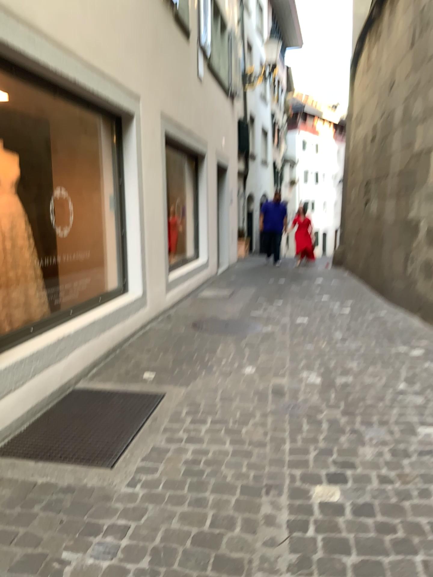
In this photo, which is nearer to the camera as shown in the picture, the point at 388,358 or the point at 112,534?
the point at 112,534

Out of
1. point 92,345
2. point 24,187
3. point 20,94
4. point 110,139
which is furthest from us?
point 110,139

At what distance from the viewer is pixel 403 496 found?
2.02 metres

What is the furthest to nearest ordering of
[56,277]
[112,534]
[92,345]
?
[92,345] → [56,277] → [112,534]

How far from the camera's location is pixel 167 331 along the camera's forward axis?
4715 mm

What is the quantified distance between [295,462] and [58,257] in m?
2.17

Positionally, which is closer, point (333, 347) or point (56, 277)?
point (56, 277)

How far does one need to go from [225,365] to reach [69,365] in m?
1.19

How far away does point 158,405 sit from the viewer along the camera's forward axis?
119 inches

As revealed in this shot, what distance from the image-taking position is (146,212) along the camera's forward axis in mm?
4742

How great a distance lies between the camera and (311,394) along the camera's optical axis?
3.18m

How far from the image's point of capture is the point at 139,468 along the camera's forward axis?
231 centimetres

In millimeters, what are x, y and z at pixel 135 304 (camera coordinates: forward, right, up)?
(4555, -755, -208)

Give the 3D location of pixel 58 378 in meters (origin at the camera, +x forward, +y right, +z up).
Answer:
(3.12, -1.01, -0.62)

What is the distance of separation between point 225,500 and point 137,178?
327 centimetres

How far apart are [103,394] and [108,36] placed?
2784 mm

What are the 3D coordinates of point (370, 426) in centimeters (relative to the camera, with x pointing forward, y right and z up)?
(266, 85, -79)

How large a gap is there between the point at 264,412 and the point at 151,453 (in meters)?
0.77

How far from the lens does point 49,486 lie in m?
2.17

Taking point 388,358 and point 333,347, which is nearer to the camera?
point 388,358

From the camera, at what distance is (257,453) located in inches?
95.9

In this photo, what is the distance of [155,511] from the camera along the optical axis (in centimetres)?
193

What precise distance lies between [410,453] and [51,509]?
1660 mm
